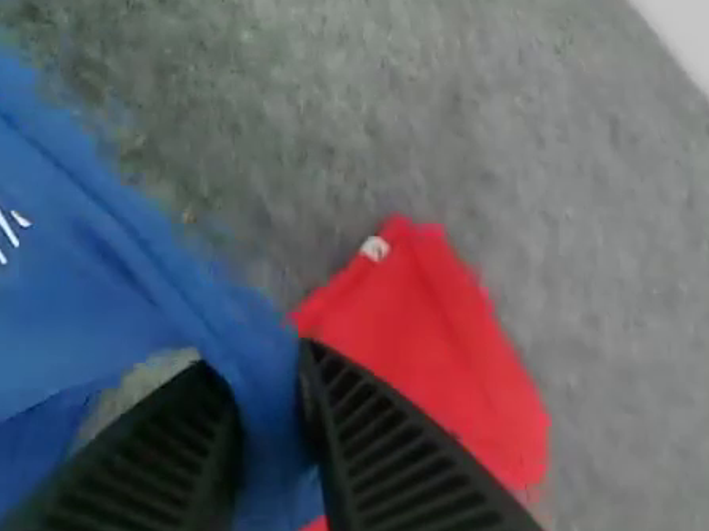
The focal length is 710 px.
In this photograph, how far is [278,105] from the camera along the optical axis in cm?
32.4

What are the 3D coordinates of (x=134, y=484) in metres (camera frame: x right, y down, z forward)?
(-0.028, 0.028, 0.091)

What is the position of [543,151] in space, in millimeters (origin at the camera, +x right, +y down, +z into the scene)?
(106, -64, 402)

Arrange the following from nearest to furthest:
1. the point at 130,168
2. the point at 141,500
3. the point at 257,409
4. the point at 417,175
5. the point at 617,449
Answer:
1. the point at 141,500
2. the point at 257,409
3. the point at 130,168
4. the point at 417,175
5. the point at 617,449

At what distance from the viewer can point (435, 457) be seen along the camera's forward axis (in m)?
0.10

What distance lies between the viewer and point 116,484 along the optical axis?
89 millimetres

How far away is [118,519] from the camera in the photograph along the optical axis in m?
0.09

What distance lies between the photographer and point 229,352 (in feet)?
0.38

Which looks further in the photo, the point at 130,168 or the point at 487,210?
the point at 487,210

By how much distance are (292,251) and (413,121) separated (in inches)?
3.67

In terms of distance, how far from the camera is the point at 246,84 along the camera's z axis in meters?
0.32

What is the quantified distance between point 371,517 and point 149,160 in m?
0.24

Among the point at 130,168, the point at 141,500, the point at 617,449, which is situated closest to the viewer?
the point at 141,500

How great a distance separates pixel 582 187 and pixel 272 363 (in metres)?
0.34

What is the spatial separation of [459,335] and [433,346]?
0.02m

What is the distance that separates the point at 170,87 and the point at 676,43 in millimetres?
322

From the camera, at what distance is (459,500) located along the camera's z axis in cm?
9.1

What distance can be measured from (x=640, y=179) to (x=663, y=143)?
0.03 metres

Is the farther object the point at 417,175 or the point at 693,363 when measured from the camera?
the point at 693,363

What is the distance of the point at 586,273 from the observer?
42.0cm

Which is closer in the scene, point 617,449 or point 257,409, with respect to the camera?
point 257,409

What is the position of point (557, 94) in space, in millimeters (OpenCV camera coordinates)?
(115, -97, 406)

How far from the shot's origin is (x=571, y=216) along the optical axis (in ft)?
1.36
